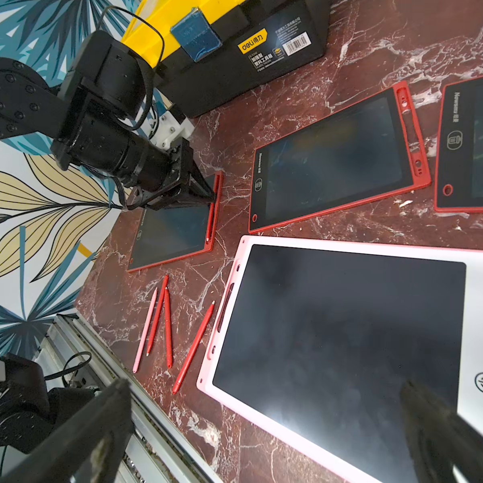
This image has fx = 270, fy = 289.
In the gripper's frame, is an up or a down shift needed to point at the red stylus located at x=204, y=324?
down
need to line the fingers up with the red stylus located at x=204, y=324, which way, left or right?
left
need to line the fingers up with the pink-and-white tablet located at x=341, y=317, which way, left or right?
right
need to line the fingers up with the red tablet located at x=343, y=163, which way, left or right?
right
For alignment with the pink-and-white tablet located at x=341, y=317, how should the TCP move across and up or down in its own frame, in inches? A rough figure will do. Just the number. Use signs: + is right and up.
[3, -4]
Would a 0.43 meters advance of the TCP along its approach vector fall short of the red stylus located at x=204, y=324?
no
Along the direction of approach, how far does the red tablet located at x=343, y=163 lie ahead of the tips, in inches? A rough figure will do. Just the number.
11
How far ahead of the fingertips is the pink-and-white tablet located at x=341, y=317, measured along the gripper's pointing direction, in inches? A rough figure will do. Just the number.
6
